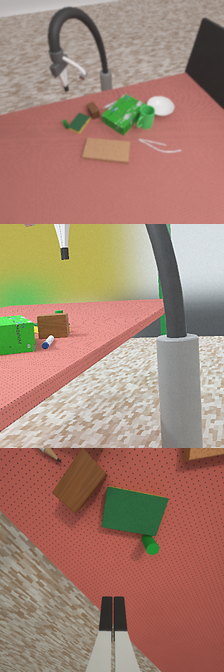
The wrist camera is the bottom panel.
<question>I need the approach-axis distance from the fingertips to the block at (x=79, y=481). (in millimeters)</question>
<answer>approx. 141 millimeters</answer>
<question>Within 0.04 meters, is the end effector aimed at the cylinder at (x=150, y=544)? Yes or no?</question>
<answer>no</answer>
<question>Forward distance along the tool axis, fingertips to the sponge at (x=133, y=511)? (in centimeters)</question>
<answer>approx. 17.7 centimeters</answer>
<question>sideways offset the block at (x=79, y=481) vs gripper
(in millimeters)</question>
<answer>left by 50 millimeters</answer>
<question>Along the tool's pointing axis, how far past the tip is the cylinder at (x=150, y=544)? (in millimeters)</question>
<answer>approx. 149 millimeters</answer>
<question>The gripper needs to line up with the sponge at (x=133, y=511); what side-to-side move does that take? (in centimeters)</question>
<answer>right by 3.7 centimeters</answer>
